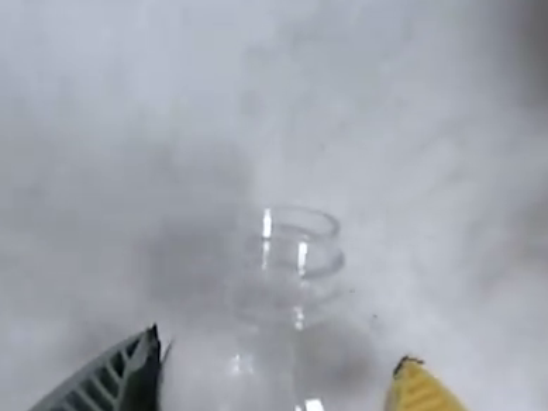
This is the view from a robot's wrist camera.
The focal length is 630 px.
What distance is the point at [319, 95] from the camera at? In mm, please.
Around 125 mm.
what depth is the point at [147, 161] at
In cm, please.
Around 12.5 cm.
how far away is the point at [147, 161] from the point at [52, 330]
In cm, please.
Around 4.2 cm.
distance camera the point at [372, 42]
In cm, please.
Around 12.4 cm.
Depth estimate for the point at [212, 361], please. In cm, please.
Around 13.0 cm.
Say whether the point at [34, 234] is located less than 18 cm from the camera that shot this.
Yes.
